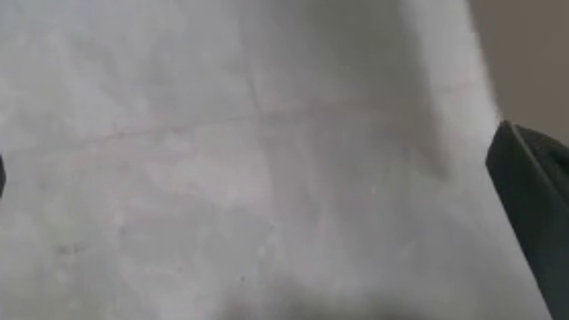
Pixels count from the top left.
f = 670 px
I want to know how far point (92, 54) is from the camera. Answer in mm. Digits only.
842
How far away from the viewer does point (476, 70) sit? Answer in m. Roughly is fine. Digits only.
0.92
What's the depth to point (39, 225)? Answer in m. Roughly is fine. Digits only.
0.76
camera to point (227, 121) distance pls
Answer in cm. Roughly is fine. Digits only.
84
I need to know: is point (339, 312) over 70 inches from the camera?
no
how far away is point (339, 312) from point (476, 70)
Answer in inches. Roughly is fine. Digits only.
15
